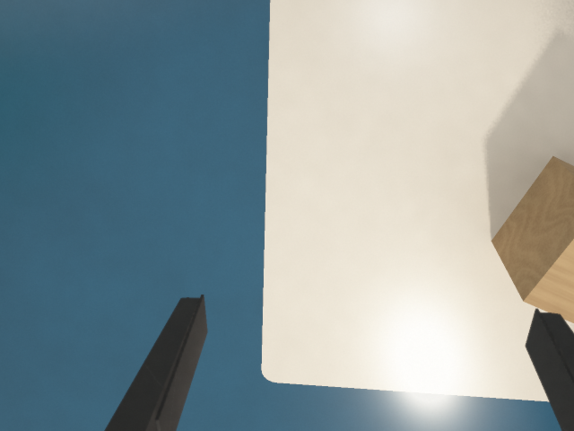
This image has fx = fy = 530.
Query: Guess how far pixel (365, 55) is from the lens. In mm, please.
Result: Approximately 243 mm.
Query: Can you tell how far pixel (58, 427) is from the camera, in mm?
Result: Approximately 373 mm.
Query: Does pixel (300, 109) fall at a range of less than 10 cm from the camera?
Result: No.
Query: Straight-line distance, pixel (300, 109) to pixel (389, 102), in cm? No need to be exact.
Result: Approximately 4 cm.
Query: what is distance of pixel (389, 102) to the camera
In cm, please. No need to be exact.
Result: Approximately 25 cm.
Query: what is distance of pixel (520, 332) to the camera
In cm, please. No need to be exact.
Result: Approximately 31 cm.
